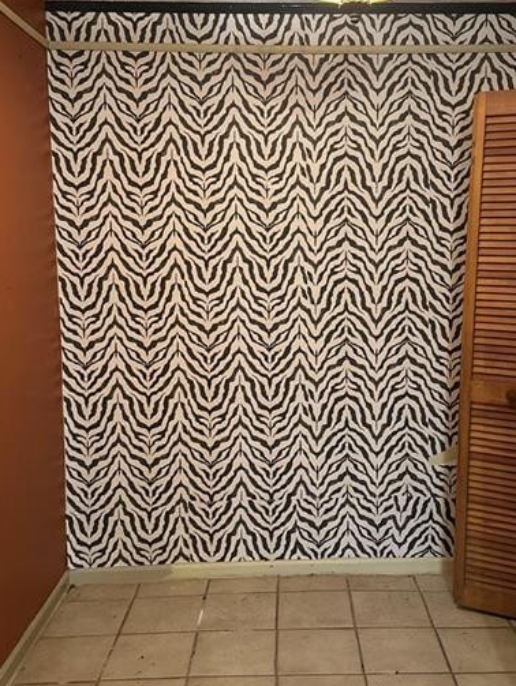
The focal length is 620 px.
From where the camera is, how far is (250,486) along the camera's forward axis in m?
2.87

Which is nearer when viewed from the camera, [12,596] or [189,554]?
[12,596]

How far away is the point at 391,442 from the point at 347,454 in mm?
207

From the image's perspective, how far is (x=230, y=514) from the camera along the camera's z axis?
2895 millimetres

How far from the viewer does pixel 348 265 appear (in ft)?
8.93

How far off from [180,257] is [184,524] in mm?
1216

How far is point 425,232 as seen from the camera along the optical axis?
269cm

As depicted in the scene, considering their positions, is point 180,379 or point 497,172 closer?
point 497,172

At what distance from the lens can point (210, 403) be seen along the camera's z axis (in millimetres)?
2822

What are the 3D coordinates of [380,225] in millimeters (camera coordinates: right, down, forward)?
(538, -516, 2694)

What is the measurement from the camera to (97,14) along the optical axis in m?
2.62

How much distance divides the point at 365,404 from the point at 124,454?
1.10m

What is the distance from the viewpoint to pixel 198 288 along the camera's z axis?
108 inches

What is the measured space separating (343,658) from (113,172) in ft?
7.02

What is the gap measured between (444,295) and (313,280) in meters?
0.59

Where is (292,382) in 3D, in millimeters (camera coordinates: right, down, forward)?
(159, 176, 2804)

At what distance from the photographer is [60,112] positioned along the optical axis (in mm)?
2668

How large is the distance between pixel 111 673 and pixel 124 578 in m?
0.63

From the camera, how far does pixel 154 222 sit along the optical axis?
8.90 ft

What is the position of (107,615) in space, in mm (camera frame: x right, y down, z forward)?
(-622, 1132, 2682)
